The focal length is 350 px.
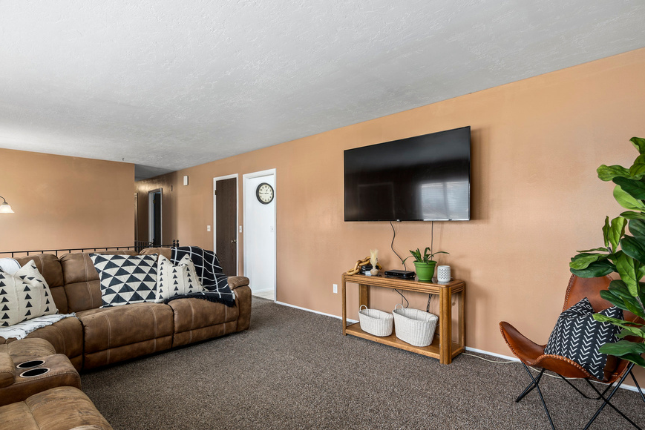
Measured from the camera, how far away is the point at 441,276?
10.1 feet

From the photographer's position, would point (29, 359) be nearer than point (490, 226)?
Yes

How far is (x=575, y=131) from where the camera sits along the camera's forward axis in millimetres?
2655

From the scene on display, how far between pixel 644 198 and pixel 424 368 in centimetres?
186

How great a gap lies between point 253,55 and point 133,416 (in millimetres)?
2439

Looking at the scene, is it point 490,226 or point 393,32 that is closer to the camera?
point 393,32

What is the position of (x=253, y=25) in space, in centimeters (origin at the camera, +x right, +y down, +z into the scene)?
(-41, -112, 214)

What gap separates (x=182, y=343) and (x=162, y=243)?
5.27 metres

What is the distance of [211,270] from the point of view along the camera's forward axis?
3.79m

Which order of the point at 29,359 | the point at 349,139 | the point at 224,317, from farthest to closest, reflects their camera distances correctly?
the point at 349,139 → the point at 224,317 → the point at 29,359

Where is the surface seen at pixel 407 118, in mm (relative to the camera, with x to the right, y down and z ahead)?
(879, -991, 3671)

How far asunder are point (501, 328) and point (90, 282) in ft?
11.2

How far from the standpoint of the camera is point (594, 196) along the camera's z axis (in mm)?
2565

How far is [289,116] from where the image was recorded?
3.82m

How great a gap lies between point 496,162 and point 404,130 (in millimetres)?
1008

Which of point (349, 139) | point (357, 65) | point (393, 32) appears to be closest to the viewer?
point (393, 32)

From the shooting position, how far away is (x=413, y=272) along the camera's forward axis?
130 inches

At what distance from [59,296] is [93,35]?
213cm

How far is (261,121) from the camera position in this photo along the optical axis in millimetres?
4000

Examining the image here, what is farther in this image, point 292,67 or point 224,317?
point 224,317

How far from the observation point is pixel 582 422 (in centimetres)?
195

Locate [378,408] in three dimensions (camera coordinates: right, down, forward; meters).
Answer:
(0.35, 1.20, 2.12)

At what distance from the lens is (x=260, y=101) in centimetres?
337
